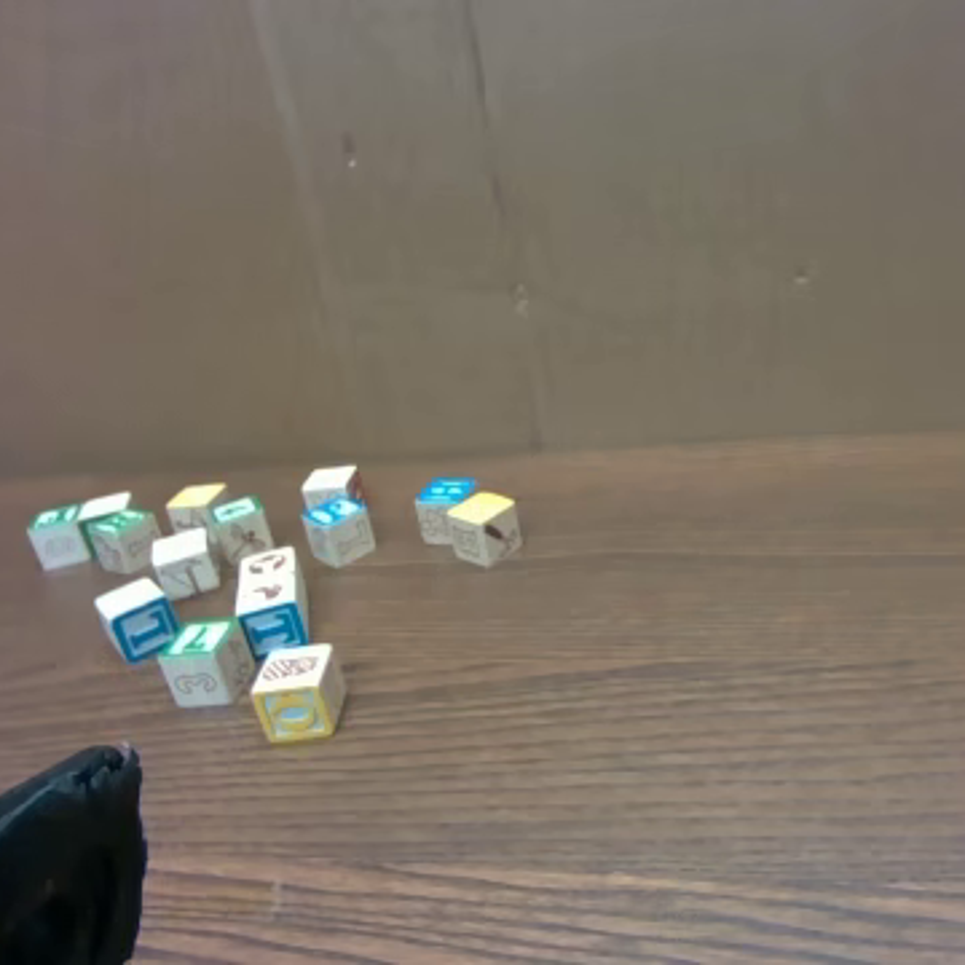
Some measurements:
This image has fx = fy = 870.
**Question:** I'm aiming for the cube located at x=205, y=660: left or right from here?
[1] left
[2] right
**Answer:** 1

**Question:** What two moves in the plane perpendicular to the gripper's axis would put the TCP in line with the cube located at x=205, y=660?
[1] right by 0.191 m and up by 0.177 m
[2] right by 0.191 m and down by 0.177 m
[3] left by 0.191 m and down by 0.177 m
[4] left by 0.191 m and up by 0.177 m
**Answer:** 3

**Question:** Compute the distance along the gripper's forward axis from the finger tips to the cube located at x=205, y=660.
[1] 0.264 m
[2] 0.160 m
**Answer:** 1

